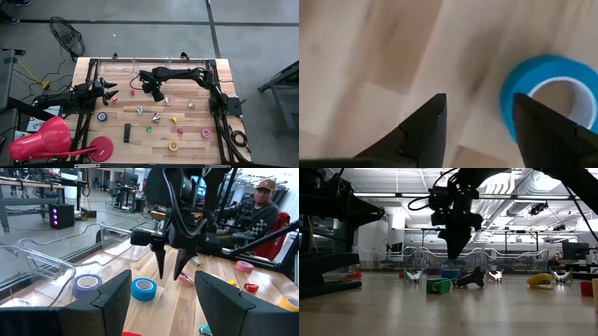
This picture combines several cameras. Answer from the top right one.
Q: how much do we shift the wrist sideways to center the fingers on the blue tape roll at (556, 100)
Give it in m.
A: Close to 0.055m to the right.
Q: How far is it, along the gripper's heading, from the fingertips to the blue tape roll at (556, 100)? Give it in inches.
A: Still 2.2in.
